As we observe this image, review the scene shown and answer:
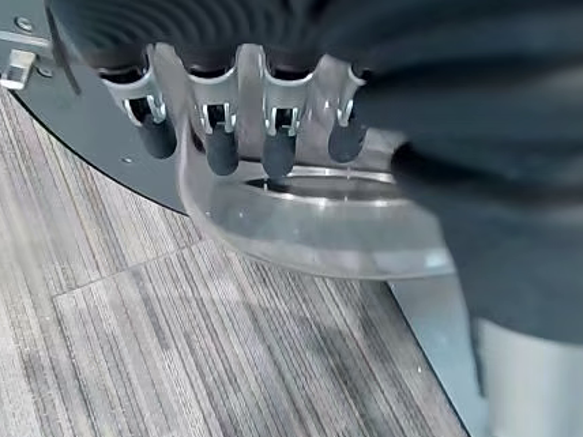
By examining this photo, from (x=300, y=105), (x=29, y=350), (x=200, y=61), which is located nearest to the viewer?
(x=200, y=61)

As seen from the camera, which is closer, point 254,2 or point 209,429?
point 254,2

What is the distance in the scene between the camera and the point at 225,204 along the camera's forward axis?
0.698 ft

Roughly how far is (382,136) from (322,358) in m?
0.445

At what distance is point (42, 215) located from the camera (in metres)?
0.560

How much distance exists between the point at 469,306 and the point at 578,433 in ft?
0.072

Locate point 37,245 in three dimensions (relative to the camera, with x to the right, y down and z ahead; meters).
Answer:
(-0.341, 0.037, 0.545)

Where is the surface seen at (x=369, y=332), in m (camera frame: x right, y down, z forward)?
(0.108, 0.162, 0.605)

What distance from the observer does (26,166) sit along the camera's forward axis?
57.8 centimetres

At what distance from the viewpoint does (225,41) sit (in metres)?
0.076

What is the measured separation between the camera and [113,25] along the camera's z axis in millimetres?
75

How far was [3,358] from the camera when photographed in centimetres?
49.2

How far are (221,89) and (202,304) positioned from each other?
1.560ft

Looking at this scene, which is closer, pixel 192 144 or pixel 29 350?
pixel 192 144

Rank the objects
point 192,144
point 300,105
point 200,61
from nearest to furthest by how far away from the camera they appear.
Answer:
1. point 200,61
2. point 300,105
3. point 192,144

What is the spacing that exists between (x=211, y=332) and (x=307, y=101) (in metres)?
0.459

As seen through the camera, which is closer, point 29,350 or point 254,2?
point 254,2

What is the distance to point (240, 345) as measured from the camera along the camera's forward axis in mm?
559

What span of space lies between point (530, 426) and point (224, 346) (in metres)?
0.521

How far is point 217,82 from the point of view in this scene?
0.412 ft

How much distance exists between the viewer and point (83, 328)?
0.524 m

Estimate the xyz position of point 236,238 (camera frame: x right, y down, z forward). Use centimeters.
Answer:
(-2.9, 1.1, 21.8)

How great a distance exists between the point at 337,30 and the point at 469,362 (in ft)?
1.783
